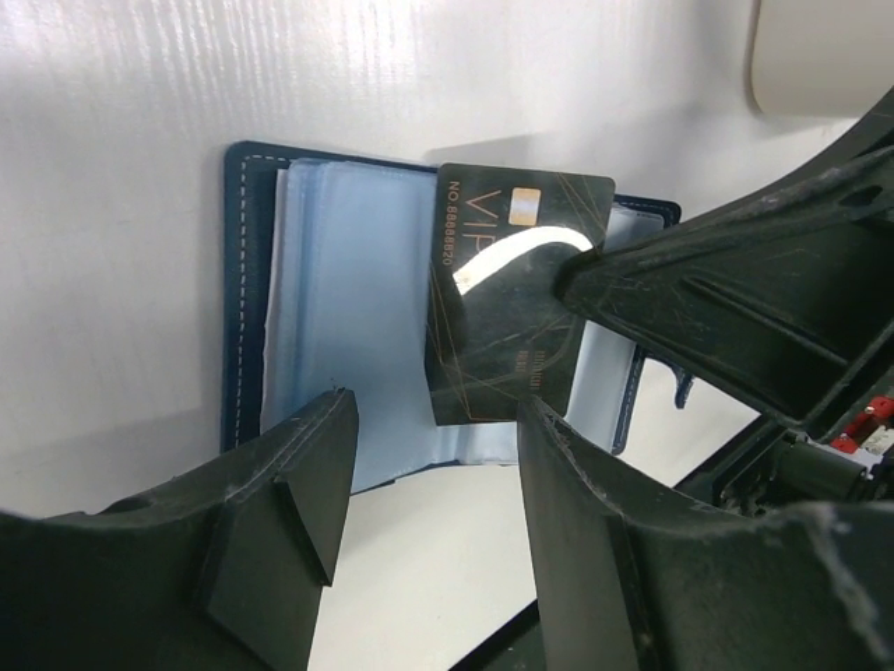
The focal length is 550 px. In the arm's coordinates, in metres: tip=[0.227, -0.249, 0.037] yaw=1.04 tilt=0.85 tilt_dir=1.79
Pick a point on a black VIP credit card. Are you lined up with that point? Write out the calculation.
Black VIP credit card: pixel (504, 341)
Going straight down, the gripper lands at: (384, 370)
Gap right in the picture: about 0.038 m
Gap up in the picture: about 0.005 m
Picture right, in the arm's axes = (cos(yaw), sin(yaw)) = (cos(1.04), sin(1.04)) = (0.506, 0.862)
Picture up, in the arm's axes = (-sin(yaw), cos(yaw)) = (-0.862, 0.506)
Move = gap right * picture right + gap up * picture up = 0.038 * (0.506, 0.862) + 0.005 * (-0.862, 0.506) = (0.015, 0.035) m
New position = tip + move = (0.227, -0.249) + (0.015, 0.035) = (0.242, -0.214) m
Length of the move = sqrt(0.015^2 + 0.035^2) = 0.038 m
Lined up (within 0.02 m)? 0.038 >= 0.02, so no
